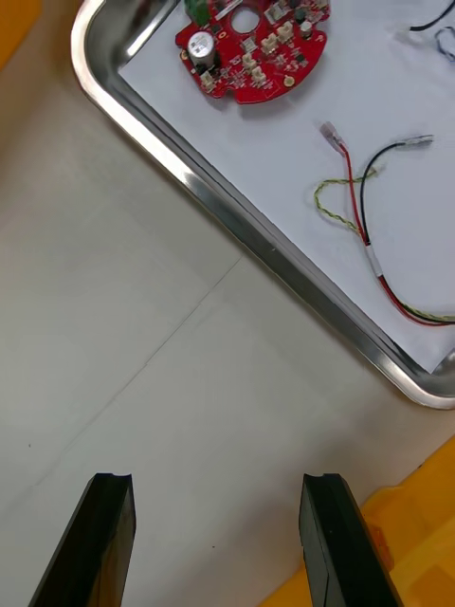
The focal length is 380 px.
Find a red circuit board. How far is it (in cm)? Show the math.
Position in the image: (286, 66)
Edges: (181, 52), (322, 52)
Apparent size = 322 - 181 = 141 px
Real size ~ 8.9 cm
Distance = focal length * real size / apparent size = 380 * 8.9 / 141 = 24.0 cm
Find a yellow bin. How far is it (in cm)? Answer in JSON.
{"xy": [414, 529], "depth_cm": 24.3}
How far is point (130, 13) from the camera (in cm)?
23.7
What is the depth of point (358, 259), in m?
0.259
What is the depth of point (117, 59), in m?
0.242
